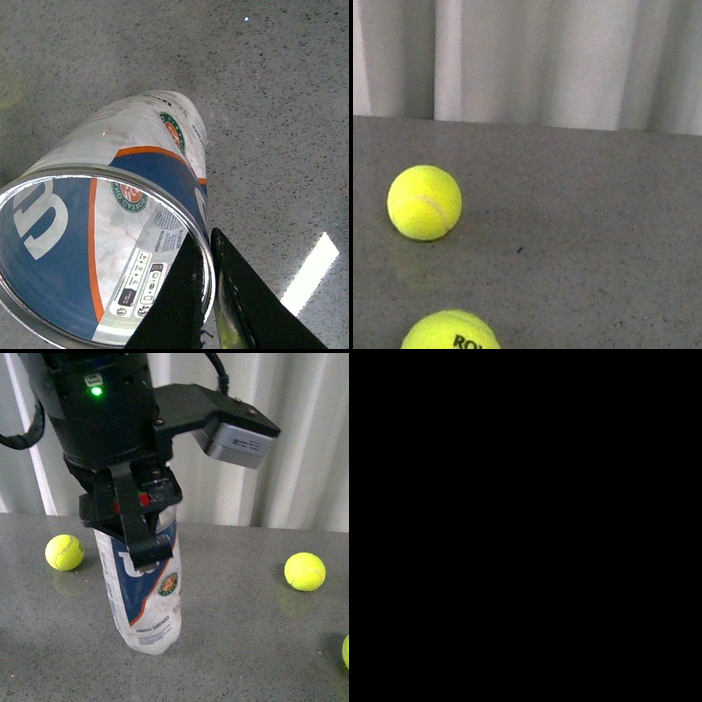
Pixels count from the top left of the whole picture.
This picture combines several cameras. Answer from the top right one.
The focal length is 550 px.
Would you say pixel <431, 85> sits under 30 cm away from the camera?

no

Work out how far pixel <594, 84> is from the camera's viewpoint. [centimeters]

68.4 cm

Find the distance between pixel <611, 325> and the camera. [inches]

17.8 in

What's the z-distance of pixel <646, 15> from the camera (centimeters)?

65.3 cm

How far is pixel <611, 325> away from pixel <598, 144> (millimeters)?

275 mm

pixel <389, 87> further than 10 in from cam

yes

